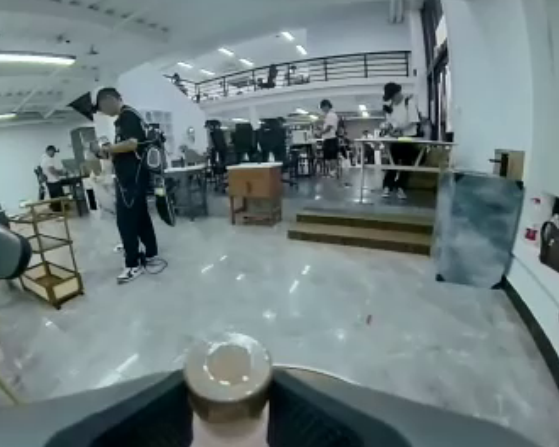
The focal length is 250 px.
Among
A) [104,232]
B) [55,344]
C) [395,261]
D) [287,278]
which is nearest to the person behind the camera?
[55,344]

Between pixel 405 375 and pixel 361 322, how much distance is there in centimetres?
40.9

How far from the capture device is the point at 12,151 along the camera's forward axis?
3406 millimetres

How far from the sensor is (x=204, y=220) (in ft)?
11.405

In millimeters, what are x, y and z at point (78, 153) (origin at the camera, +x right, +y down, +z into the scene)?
(-4049, -1544, 4218)

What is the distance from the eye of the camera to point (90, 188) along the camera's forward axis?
12.813 feet

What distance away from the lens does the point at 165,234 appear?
2.963 metres

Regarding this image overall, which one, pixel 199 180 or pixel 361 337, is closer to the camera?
pixel 361 337

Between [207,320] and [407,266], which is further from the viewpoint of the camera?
[407,266]

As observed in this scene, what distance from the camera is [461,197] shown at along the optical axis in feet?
5.313

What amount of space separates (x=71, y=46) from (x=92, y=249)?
2.917 meters

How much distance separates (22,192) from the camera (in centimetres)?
365.4

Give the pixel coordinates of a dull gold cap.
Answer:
(227, 375)

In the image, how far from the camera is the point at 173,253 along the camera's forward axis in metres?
2.375

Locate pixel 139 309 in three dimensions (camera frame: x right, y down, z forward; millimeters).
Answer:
(-910, 563, 1462)

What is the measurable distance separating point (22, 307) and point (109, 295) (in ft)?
2.479

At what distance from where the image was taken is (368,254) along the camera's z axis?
2.293 m

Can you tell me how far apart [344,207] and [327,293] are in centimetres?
160.7
